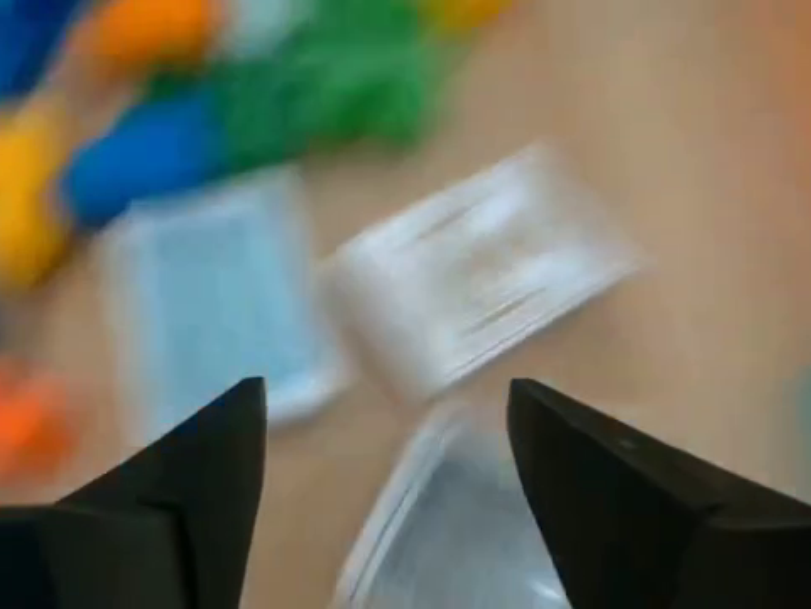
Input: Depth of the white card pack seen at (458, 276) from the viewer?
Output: 22.0 centimetres.
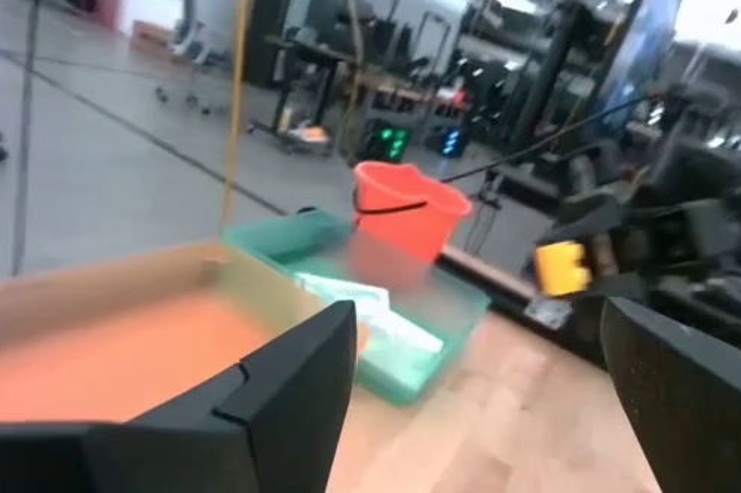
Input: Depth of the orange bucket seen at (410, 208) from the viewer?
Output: 58.8 centimetres.
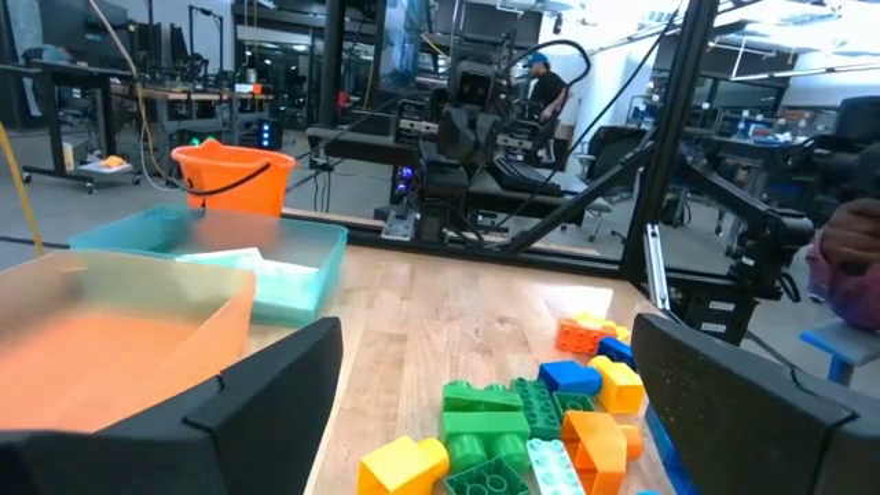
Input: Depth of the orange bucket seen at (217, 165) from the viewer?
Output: 58.0 centimetres.
